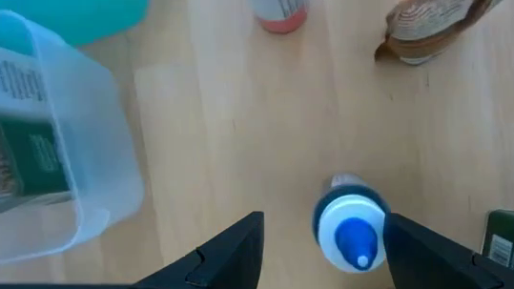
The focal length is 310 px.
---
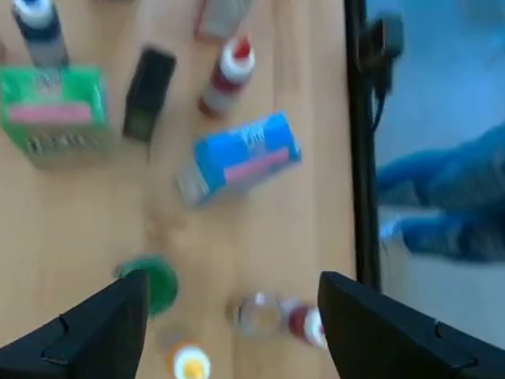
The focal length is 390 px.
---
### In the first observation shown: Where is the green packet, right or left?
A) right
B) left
B

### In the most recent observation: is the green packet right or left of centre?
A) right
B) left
B

